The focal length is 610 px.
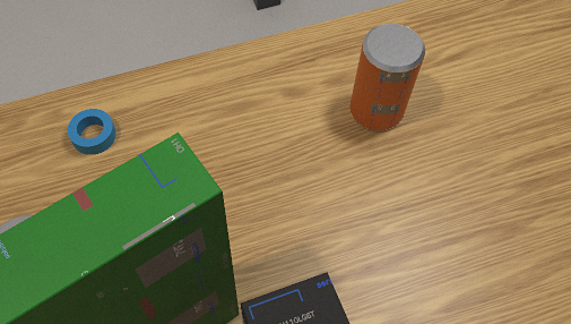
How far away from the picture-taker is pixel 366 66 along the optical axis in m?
0.658

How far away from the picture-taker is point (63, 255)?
0.359 metres

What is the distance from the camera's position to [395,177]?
71.5 centimetres

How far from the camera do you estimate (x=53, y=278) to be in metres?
0.352

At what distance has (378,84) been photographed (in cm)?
66.5

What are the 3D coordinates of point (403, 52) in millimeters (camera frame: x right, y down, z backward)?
(123, -114, -649)

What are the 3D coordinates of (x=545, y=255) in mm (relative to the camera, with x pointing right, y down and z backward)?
(278, 100, -674)

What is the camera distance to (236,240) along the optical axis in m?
0.671

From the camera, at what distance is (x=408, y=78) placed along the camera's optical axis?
65.8 cm

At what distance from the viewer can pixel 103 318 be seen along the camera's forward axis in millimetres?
419

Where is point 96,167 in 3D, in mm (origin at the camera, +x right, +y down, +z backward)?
(-222, 6, -710)

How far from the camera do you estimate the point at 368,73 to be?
66.3 centimetres
